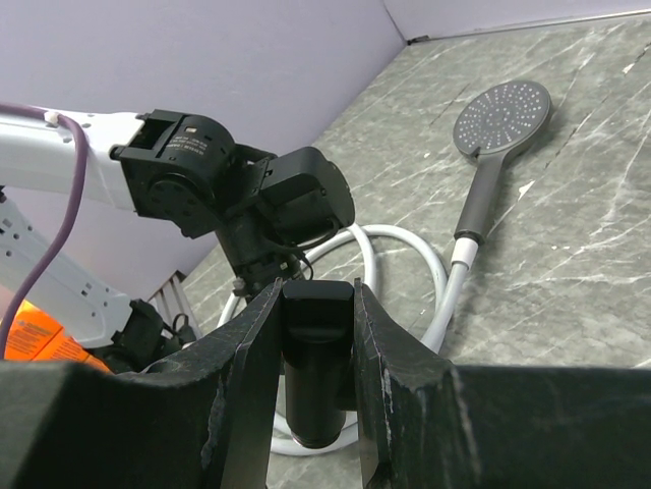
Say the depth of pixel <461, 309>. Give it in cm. 39.7 cm
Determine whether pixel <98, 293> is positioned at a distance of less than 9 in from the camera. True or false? False
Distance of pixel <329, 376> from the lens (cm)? 14.0 cm
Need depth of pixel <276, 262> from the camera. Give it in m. 0.339 m
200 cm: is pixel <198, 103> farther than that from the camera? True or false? False
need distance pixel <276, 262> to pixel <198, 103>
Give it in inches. 21.3 in
